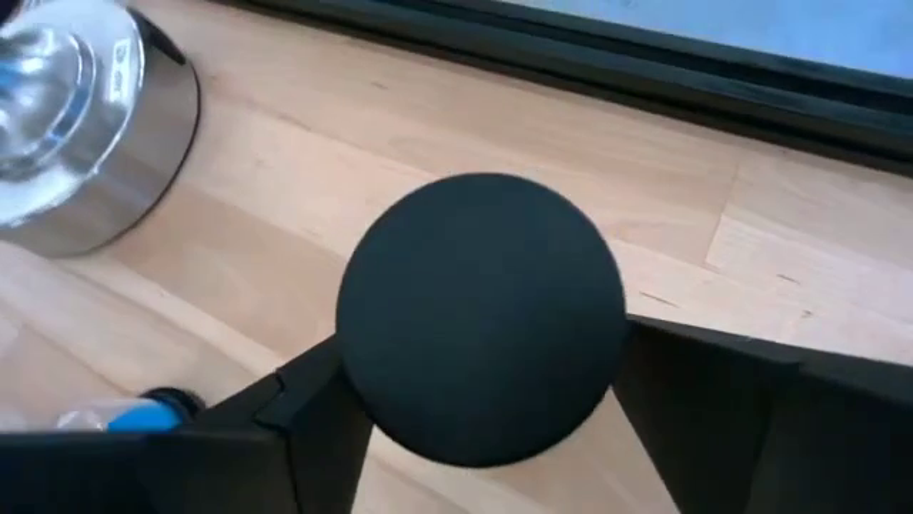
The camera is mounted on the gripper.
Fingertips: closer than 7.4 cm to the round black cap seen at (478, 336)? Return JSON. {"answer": true}
